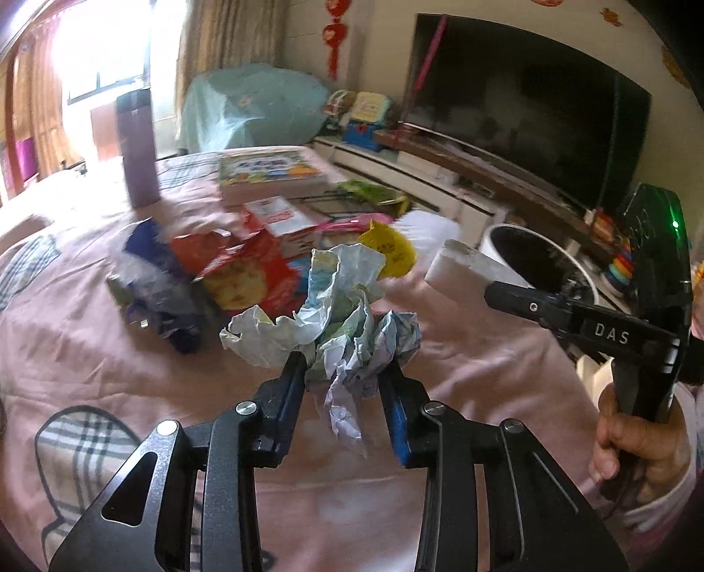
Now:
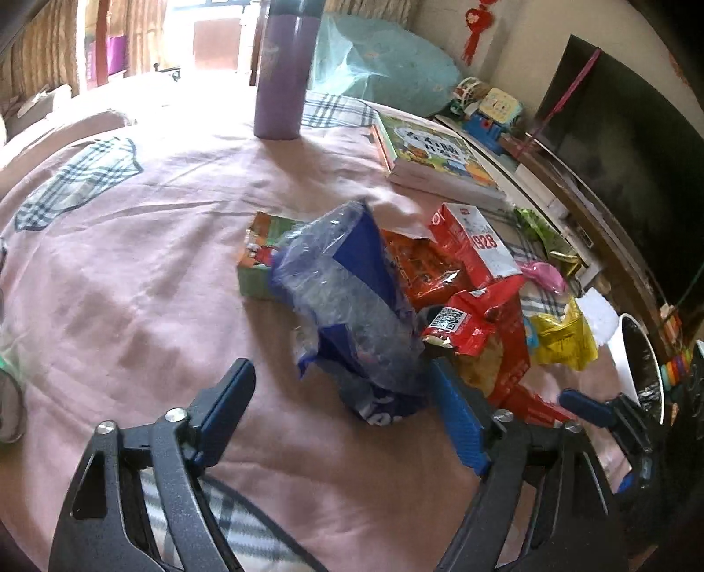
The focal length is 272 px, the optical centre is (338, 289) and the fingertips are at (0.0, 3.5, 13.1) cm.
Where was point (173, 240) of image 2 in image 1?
[81, 288]
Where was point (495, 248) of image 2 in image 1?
[291, 218]
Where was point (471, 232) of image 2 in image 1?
[268, 215]
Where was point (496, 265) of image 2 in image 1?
[286, 228]
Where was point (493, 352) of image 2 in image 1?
[255, 279]
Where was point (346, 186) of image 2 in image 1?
[186, 221]
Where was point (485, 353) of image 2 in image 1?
[245, 280]
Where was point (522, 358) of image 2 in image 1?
[285, 277]
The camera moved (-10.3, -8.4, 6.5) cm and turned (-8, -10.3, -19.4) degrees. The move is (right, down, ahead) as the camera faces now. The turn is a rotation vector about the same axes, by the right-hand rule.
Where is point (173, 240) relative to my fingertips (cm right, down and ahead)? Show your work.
Match in image 1: (81, 288)
Lens distortion: too large to triangulate
Estimated depth: about 17.2 cm
Right of the camera: about -12.2 cm
Down from the camera: about -3.6 cm
Offset = (right, down, depth) - fingertips = (-12.2, -3.6, 17.2) - (0.0, 3.5, 13.1) = (-12.2, -7.1, 4.1) cm
Between the fingers? no
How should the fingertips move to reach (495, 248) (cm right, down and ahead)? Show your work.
Match in image 1: (291, 218)
Lens distortion: too large to triangulate
Estimated depth: about 20.6 cm
Right of the camera: about 13.6 cm
Down from the camera: about -3.5 cm
Offset = (right, down, depth) - fingertips = (13.6, -3.5, 20.6) - (0.0, 3.5, 13.1) = (13.6, -7.0, 7.5) cm
Between the fingers? no
